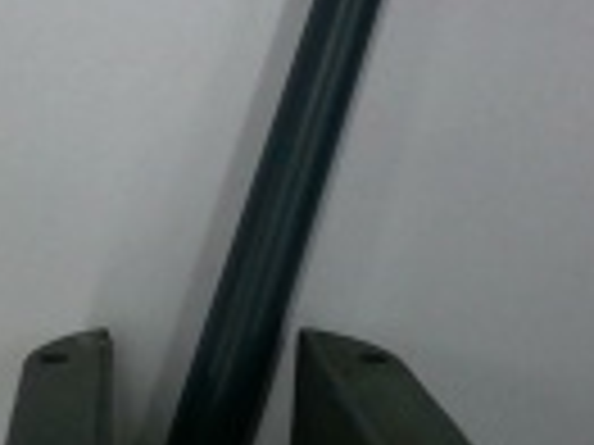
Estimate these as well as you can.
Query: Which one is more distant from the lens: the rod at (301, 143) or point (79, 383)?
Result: The rod at (301, 143).
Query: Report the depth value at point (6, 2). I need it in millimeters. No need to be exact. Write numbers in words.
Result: One hundred two millimetres.
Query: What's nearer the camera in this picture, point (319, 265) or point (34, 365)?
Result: Point (34, 365).
